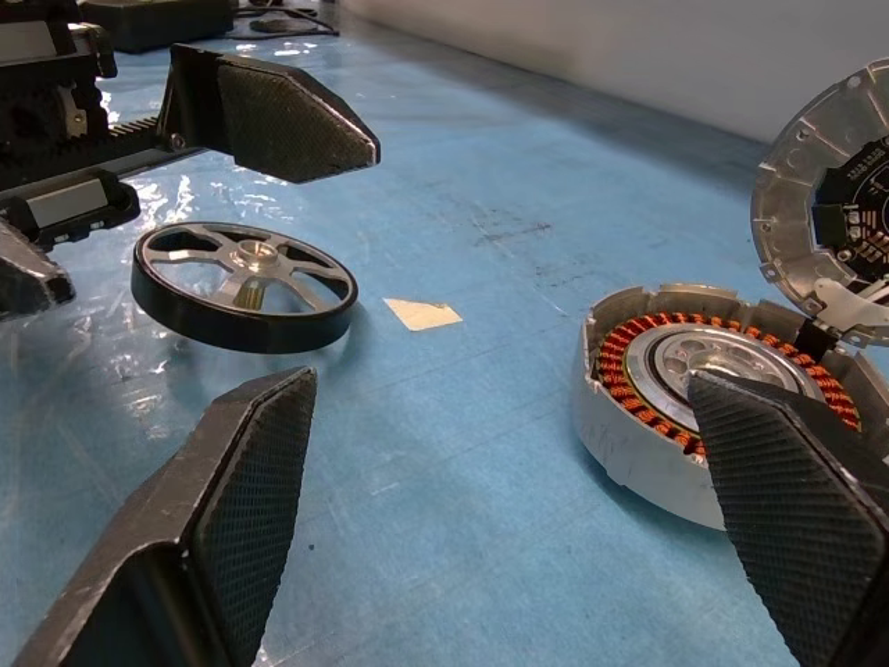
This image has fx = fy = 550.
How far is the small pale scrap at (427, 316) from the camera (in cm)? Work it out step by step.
Real size ≈ 2.9 cm
Edge pixels: (395, 314), (461, 320)
Size in pixels = sqrt((461 - 395)^2 + (320 - 314)^2) = 66 px
Distance = focal length * real size / size in pixels = 550 * 2.9 / 66 = 24.2 cm
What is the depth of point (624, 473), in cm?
15.7
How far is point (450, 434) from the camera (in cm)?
18.0
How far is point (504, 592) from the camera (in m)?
0.138
